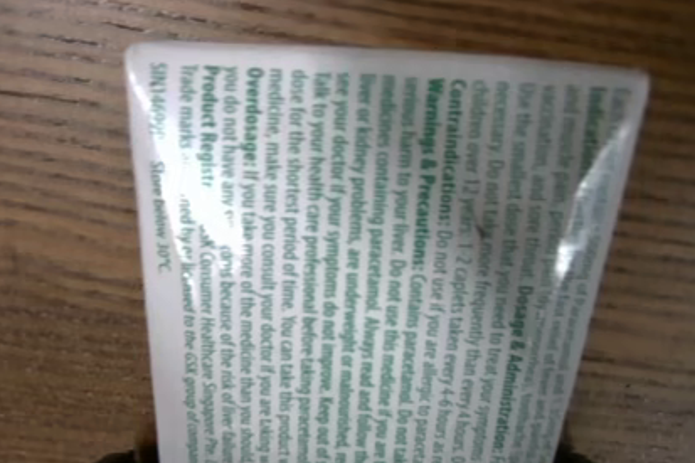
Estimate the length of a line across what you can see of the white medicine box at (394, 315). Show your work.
True size ≈ 4.9 cm
Endpoints: (147, 315), (589, 315)
Size in pixels = 589 - 147 = 442 px
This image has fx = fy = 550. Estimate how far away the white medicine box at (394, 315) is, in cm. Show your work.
Distance from the camera = focal length × true size / size in pixels = 550 × 4.9 / 442 = 6.1 cm
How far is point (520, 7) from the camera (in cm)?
7.4
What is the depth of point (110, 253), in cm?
8.9
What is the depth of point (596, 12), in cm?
7.3
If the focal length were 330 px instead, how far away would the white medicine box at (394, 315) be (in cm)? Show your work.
Distance from the camera = focal length × true size / size in pixels = 330 × 4.9 / 442 = 3.7 cm
